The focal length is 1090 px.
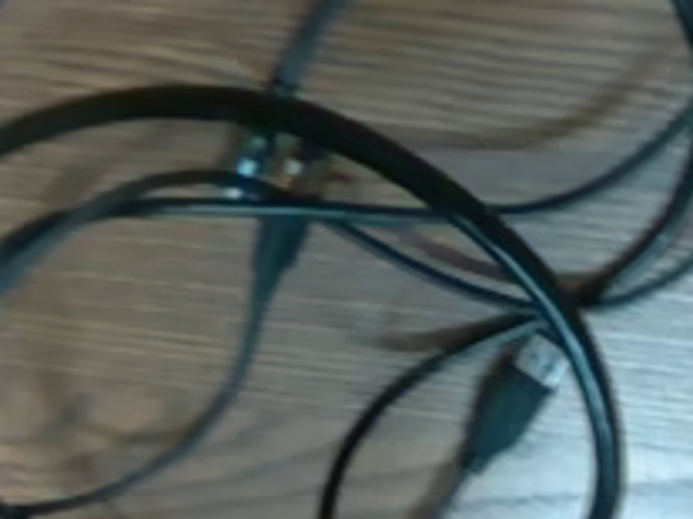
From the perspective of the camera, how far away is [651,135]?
0.896 feet

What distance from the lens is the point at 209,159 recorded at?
307 millimetres

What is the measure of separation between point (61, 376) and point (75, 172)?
7.1cm

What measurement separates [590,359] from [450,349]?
4.0 centimetres

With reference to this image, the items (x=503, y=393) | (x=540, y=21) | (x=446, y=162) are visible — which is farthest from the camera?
(x=503, y=393)

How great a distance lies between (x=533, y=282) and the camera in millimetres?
294

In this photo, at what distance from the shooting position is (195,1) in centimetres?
28.9

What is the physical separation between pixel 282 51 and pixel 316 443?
123 millimetres

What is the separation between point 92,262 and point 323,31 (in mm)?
104

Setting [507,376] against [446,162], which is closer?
[446,162]

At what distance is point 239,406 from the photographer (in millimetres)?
341

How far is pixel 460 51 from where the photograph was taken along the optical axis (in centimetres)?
27.7

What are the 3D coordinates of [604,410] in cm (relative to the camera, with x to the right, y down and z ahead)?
(7.5, 4.3, 30.9)

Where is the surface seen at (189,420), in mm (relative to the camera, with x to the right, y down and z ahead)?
(-48, 50, 348)

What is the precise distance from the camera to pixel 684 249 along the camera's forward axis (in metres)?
0.284

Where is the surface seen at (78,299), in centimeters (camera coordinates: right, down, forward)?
(-8.0, 1.2, 33.8)

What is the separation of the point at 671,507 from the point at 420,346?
3.55 inches

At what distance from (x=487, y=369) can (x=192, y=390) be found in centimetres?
9.2

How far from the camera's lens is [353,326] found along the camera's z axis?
31.9cm

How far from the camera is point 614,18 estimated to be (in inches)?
10.37

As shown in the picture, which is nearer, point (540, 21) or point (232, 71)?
point (540, 21)

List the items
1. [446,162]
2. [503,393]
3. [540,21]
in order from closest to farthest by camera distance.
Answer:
[540,21], [446,162], [503,393]
